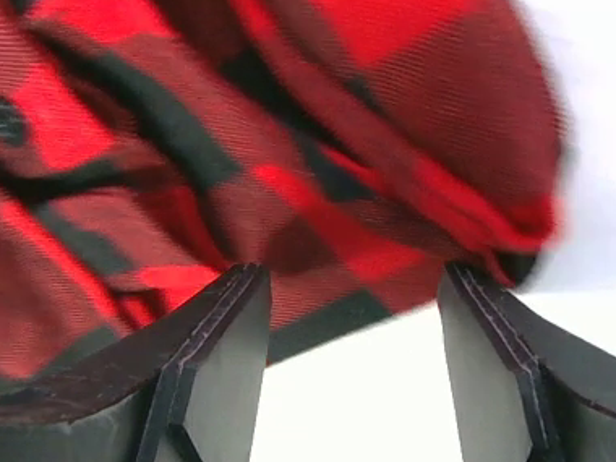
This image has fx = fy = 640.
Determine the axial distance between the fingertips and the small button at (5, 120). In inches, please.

0.7 in

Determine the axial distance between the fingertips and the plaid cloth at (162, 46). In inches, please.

0.8 in

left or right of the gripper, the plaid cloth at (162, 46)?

Left

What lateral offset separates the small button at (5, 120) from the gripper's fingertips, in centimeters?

7.2 cm to the left

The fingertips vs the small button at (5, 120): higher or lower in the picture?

Lower

